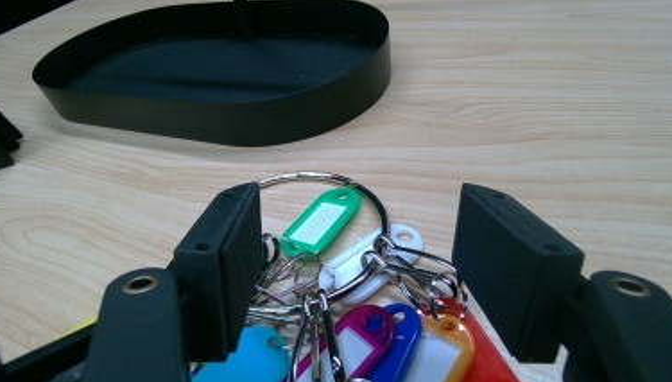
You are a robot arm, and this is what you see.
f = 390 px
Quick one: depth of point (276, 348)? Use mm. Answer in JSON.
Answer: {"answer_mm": 130}
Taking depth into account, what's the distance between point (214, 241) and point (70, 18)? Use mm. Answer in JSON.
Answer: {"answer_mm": 589}
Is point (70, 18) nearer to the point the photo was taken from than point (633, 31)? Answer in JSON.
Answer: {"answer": false}
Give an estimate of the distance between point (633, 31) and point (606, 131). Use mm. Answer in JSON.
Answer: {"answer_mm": 122}
